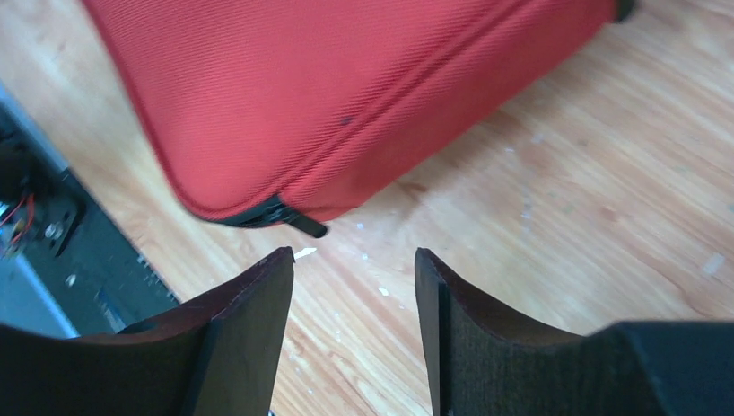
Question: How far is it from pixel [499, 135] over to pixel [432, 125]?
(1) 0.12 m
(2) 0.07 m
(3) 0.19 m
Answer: (2)

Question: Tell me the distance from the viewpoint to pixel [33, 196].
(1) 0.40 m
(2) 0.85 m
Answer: (1)

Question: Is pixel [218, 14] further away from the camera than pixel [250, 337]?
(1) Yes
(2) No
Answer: (1)

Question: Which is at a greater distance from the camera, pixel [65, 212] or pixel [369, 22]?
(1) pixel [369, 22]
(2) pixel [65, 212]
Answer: (2)

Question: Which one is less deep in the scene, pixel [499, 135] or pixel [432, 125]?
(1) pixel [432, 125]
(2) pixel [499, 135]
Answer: (1)

